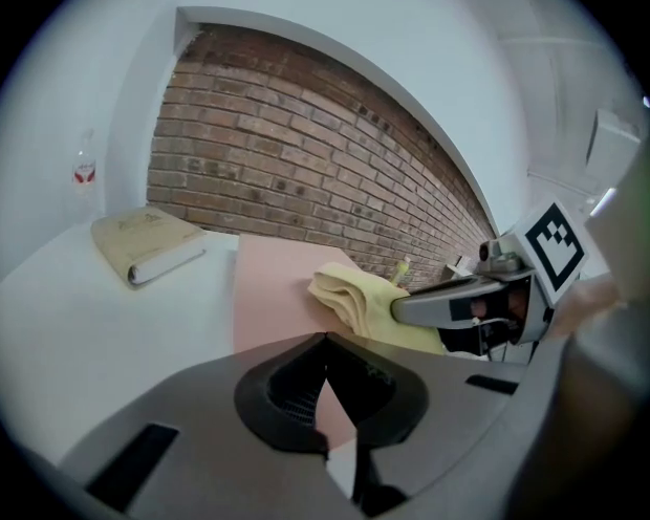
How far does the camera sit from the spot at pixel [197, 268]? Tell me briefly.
Around 235 millimetres.
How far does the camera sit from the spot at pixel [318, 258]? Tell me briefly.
Around 314 millimetres.
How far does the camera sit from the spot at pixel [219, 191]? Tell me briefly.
Around 475 millimetres.
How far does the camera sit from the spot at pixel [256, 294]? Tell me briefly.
Around 173 millimetres.
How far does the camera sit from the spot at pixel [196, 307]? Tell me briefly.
Around 175 millimetres.
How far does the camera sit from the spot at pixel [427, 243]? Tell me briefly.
Around 1078 millimetres.
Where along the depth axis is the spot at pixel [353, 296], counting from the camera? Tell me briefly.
The camera is 166 millimetres from the spot at pixel [353, 296].
